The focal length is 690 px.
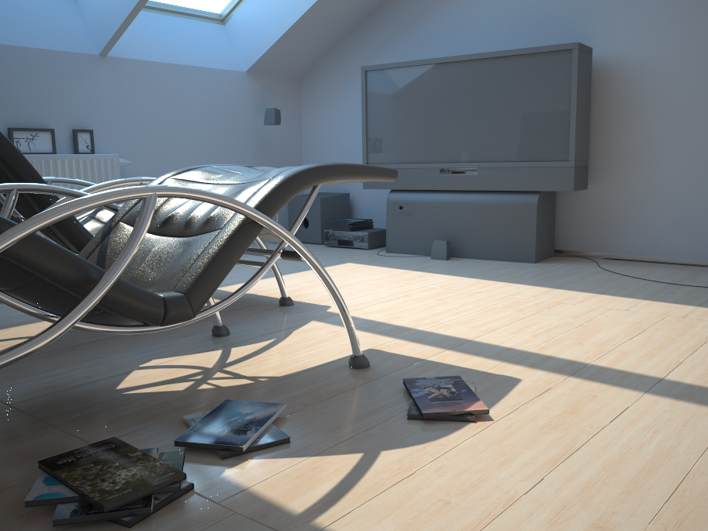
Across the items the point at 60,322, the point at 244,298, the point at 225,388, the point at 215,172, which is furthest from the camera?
the point at 244,298

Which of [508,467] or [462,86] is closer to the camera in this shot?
[508,467]

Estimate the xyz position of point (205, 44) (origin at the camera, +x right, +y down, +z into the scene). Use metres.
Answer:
(-1.25, -1.86, 5.81)

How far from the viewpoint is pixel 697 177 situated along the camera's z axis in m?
4.43

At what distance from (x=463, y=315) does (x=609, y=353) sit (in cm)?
80

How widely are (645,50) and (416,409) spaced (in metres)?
3.61

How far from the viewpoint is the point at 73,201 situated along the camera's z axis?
1572 mm

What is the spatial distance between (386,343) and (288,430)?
3.09 feet

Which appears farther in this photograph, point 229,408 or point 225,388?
point 225,388

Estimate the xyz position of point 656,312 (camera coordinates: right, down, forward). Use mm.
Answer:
(1409, 217, 3194)

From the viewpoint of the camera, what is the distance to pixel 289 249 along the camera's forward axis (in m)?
5.75

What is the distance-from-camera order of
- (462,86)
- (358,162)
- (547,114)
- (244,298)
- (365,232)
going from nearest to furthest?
(244,298), (547,114), (462,86), (365,232), (358,162)

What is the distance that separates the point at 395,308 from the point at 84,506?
6.95 feet

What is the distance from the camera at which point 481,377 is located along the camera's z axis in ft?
7.51

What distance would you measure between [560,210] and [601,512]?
3895 mm

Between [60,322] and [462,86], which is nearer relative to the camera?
[60,322]

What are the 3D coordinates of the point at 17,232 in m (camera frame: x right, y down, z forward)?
(-0.72, -0.07, 1.47)

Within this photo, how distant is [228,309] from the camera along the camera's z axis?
342cm

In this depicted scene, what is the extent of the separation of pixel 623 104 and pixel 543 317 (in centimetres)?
225

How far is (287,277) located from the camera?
4331mm

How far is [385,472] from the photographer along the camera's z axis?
160cm

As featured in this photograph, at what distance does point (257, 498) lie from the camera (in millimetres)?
1494

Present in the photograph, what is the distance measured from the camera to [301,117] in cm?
658
